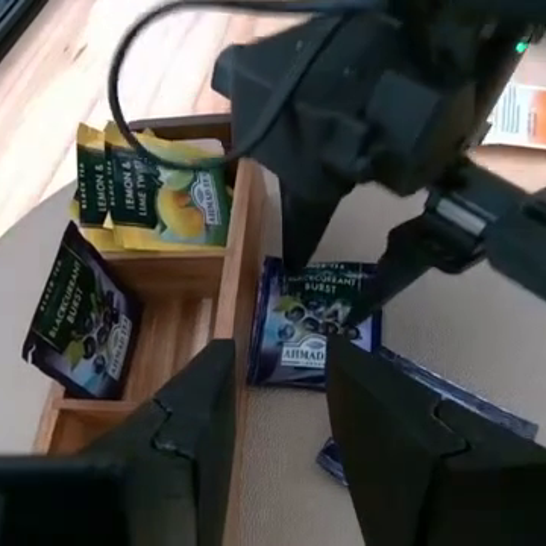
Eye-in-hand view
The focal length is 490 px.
1. How far must the arm move sideways so the gripper is aligned with the dark blue-black tea packet located at 305,301?
1. right by 2.5 cm 2. left by 2.5 cm
1. right by 2.5 cm
2. How far does the hand need to go straight ahead to be even with the yellow-green packet located at 167,203?
1. 15.1 cm 2. 7.2 cm
1. 15.1 cm
3. Tell the distance of the fingers tips to the wooden tray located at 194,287.
1. 15.9 cm 2. 10.5 cm 3. 4.5 cm 4. 6.9 cm
1. 15.9 cm
